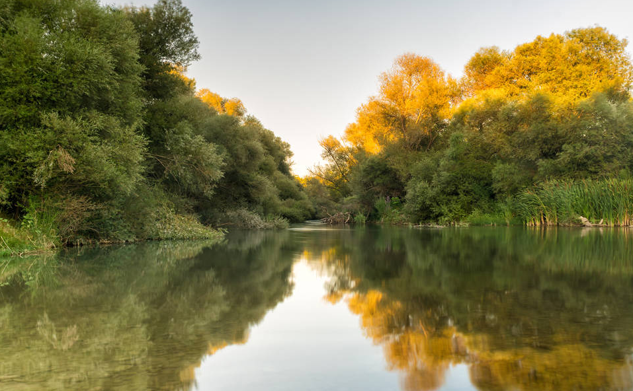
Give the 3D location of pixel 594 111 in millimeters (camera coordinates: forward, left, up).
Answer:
(21994, -13769, 4143)

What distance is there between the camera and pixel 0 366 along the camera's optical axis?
210 centimetres

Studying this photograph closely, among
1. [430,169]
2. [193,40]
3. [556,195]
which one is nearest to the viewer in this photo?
[193,40]

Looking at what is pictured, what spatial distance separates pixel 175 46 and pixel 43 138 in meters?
8.84

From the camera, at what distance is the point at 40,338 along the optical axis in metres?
2.63

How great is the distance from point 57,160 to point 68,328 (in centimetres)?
725

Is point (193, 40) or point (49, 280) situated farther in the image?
point (193, 40)

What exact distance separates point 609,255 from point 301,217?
90.0ft

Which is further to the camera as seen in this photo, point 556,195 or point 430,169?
point 430,169

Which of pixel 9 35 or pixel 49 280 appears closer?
pixel 49 280

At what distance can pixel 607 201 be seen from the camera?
1862 centimetres

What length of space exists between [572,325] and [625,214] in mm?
19089

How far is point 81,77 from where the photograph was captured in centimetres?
964

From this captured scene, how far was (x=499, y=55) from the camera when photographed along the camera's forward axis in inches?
1386

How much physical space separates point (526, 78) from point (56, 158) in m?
33.7

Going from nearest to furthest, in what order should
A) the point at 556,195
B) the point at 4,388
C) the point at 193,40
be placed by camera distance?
the point at 4,388 → the point at 193,40 → the point at 556,195

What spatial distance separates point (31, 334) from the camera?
107 inches

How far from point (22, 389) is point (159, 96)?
16296mm

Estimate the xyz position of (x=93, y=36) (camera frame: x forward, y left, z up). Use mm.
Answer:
(10732, 5483, 3907)

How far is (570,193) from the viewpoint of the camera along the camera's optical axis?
20.0 meters

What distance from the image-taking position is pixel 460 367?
209 centimetres

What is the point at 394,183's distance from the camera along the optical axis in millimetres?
32280

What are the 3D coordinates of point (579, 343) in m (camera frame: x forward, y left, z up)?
(2.43, -1.46, -0.83)
